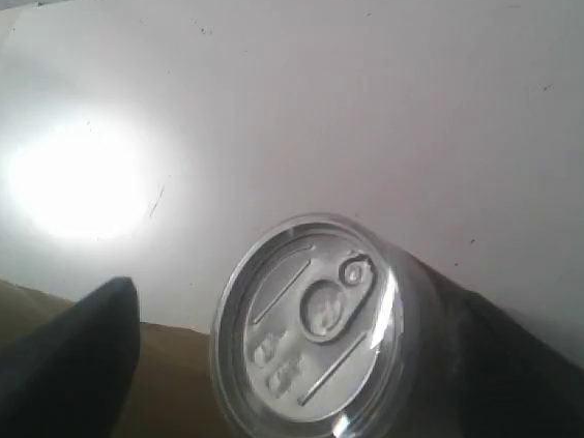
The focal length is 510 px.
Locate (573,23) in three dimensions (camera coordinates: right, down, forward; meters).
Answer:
(0.129, -0.090, 0.230)

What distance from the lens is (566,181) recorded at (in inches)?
8.33

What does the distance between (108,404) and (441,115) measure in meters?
0.22

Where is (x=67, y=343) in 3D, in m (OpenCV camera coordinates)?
(-0.037, 0.020, 0.087)

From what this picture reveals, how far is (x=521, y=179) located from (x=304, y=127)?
0.15 metres

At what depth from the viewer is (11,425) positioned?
0.07 meters

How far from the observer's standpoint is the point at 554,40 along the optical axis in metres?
0.23

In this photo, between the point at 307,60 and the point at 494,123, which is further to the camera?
the point at 307,60

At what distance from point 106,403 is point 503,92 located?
22.2 cm

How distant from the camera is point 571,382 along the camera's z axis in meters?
0.08

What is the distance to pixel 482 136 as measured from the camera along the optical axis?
0.798ft

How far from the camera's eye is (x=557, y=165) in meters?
0.22

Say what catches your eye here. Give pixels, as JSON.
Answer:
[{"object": "pull-tab silver can", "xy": [308, 332]}]

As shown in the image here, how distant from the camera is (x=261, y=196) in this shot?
1.100 ft

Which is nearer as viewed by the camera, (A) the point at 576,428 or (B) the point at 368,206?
(A) the point at 576,428

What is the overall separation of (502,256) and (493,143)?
0.180 ft

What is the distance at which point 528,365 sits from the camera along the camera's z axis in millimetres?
87

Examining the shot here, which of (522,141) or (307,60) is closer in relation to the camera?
(522,141)
